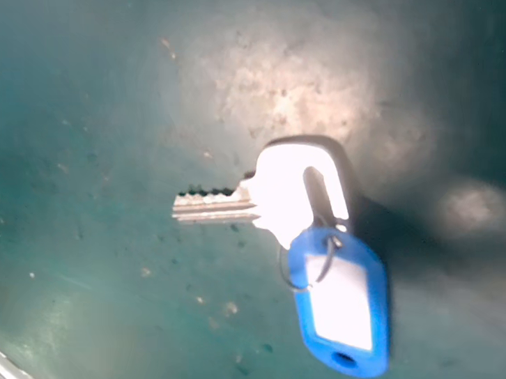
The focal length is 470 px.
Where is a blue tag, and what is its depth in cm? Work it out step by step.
Location: (343, 302)
Endpoints: (296, 304), (387, 301)
Size in the image = √((387 - 296)² + (304 - 301)²) = 91 px
Real size ≈ 2.3 cm
Distance from the camera = focal length × real size / size in the image = 470 × 2.3 / 91 = 11.9 cm
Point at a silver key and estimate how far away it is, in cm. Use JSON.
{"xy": [269, 200], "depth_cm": 11.2}
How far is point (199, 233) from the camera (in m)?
0.132
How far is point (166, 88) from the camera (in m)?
0.114
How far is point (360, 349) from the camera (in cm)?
11.7
